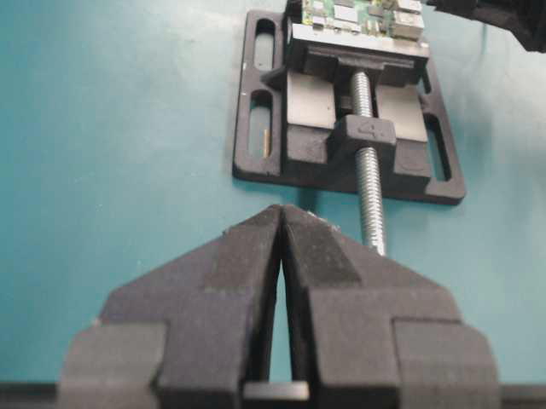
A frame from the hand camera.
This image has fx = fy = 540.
- the spot at pixel (x=169, y=20) camera depth: 0.469 m
- the spot at pixel (x=84, y=54) camera depth: 0.422 m
- the spot at pixel (x=392, y=386) camera depth: 0.068 m
